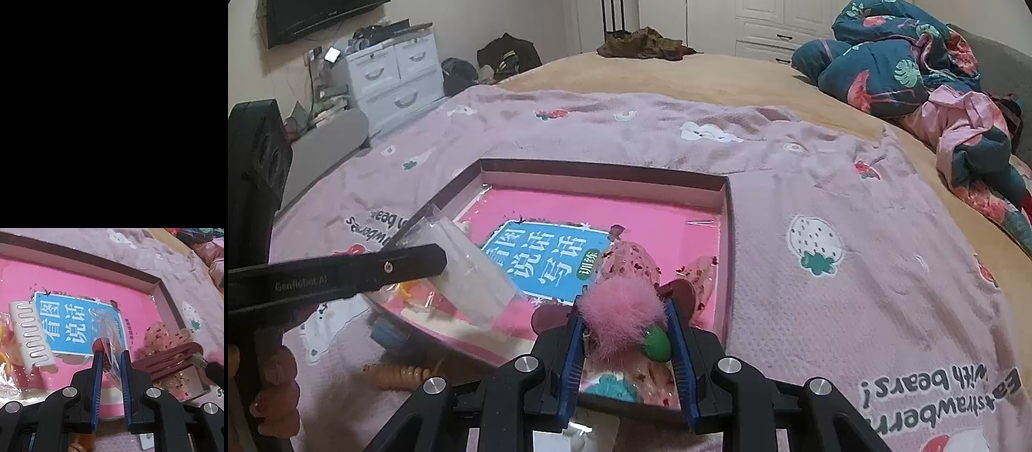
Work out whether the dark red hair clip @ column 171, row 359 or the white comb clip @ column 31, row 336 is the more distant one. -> the dark red hair clip
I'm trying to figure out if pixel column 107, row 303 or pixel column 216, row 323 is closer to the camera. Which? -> pixel column 107, row 303
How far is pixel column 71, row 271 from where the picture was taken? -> 27.4 cm
